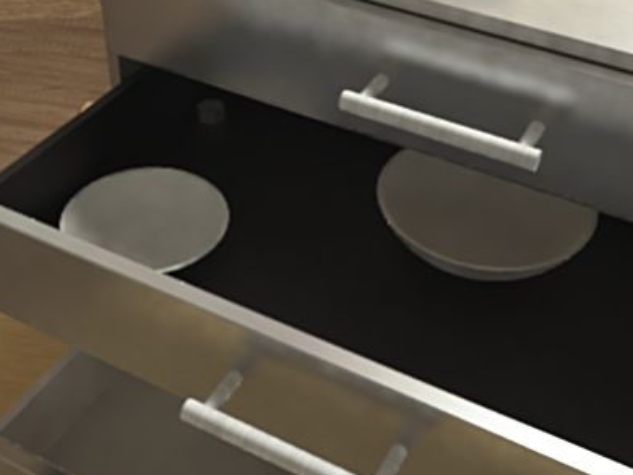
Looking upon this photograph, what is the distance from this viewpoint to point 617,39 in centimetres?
48.9

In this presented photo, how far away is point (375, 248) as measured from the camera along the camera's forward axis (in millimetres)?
634

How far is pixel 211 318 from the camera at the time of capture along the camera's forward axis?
18.95 inches

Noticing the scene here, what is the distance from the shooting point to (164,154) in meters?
0.706

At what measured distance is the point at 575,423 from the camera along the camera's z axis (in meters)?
0.531

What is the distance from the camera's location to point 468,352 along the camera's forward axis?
568mm

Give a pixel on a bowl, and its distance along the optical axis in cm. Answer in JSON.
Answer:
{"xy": [477, 219], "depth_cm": 65.3}
